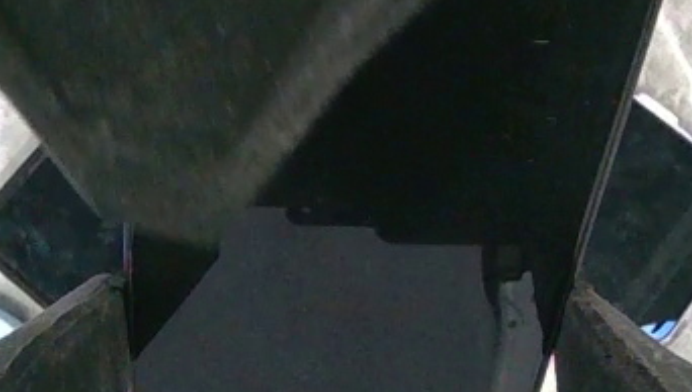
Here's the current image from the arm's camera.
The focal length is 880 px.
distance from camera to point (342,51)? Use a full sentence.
Relative to the camera, point (342,51) sits at a depth of 6.4 cm.
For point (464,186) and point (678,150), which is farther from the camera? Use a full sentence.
From the camera's viewpoint, the farther of point (464,186) and point (678,150) is point (678,150).
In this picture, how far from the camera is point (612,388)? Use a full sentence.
Point (612,388) lies at roughly 11.1 cm from the camera.
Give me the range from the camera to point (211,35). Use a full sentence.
Point (211,35) is at a depth of 6.2 cm.
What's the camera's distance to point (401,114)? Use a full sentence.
From the viewpoint of this photo, point (401,114) is 12.2 cm away.
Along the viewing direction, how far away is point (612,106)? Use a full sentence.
From the lens, point (612,106) is about 11.9 cm away.
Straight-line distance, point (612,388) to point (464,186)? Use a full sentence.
A straight line from point (612,388) to point (464,186) would be 3.6 cm long.
